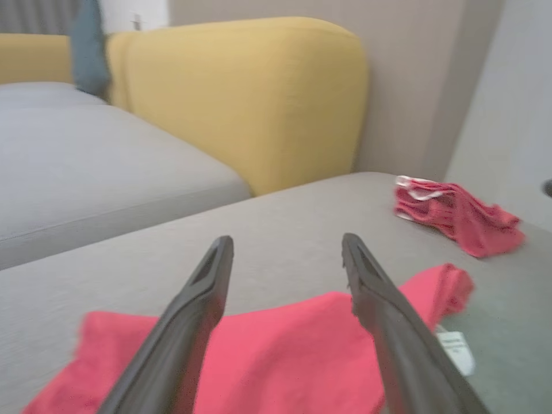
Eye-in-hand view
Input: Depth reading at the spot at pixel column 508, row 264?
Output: 34.6 cm
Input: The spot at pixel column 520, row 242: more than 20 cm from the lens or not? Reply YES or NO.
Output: YES
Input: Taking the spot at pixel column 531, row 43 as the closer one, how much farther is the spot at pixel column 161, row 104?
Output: 42.9 cm
